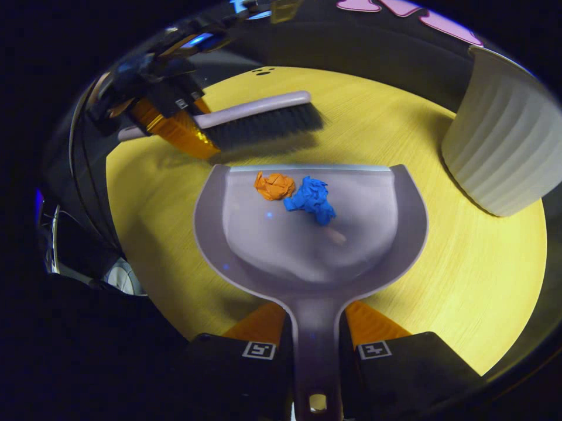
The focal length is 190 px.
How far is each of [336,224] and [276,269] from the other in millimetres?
72

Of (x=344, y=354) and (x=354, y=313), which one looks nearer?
(x=344, y=354)

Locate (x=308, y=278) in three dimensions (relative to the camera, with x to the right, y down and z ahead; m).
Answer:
(0.022, 0.067, 0.150)

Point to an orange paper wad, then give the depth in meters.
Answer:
(274,185), 0.181 meters

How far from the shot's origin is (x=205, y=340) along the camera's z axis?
0.07 meters

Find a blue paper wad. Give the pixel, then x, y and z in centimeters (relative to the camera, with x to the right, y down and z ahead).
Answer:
(308, 199), at (2.6, -1.2, 17.2)

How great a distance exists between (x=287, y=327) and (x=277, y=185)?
13.8 centimetres

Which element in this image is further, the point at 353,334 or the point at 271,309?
the point at 271,309

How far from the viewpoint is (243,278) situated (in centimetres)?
13.8

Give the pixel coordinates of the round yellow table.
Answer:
(466, 280)

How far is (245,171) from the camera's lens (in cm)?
19.5

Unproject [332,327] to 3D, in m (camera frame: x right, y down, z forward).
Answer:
(0.027, 0.079, 0.088)

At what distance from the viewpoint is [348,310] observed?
0.10m

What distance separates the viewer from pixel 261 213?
0.605ft

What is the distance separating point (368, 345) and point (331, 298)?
5.4 cm

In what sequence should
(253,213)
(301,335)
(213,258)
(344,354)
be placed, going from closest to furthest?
1. (344,354)
2. (301,335)
3. (213,258)
4. (253,213)

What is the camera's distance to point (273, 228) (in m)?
0.18

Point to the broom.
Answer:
(259,120)

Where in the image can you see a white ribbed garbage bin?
[510,146]

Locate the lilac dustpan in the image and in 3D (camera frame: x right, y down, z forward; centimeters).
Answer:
[314, 251], at (2.9, 4.2, 16.2)

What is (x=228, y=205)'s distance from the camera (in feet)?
0.63

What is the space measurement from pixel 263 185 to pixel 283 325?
140 mm

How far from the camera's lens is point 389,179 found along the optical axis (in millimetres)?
170
